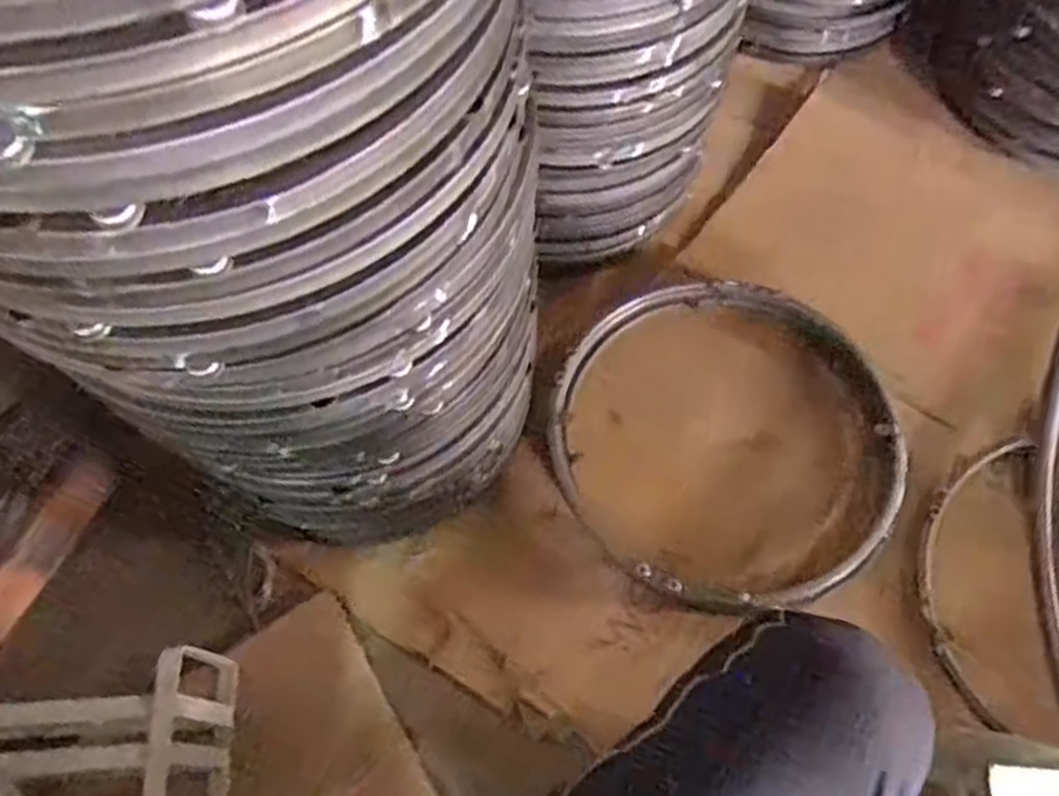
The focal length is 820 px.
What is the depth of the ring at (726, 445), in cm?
93.6
